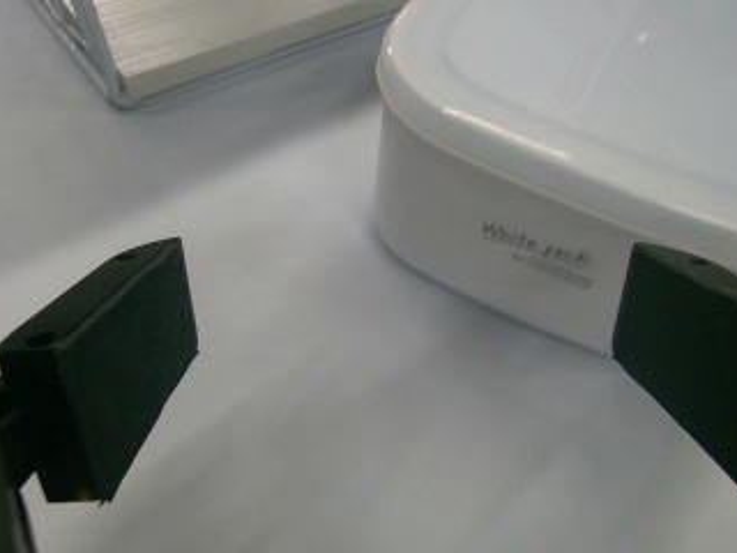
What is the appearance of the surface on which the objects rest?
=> The objects rest on a plain, pale surface that appears white or light grey.
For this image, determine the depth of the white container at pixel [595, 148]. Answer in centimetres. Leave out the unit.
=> 10.6
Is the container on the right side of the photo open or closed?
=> Closed with a lid
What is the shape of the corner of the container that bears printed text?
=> The corner of the container is smoothly rounded.
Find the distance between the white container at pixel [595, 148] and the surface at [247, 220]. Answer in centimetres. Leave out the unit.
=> 10.5
